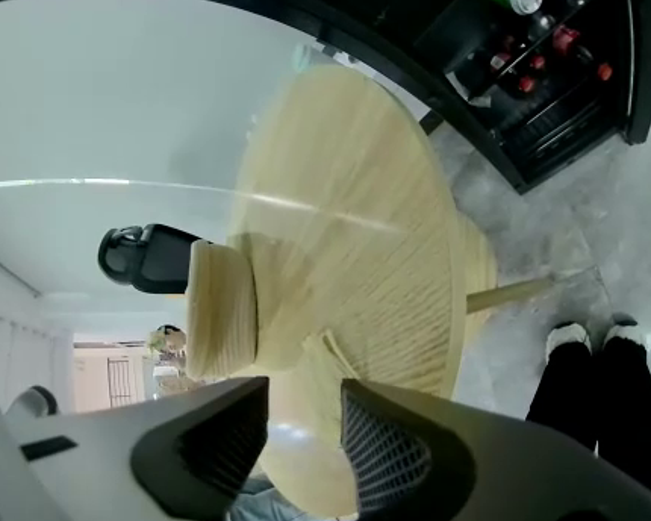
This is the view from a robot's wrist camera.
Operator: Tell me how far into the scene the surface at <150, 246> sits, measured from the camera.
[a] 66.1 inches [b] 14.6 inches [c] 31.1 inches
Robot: c
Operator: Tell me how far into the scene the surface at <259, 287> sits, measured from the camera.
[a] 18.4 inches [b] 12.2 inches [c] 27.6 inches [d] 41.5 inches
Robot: b
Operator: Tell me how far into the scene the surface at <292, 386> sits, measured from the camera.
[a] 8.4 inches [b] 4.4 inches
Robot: a
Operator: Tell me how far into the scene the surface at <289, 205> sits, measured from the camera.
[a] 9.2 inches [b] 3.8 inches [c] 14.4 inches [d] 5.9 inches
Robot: a
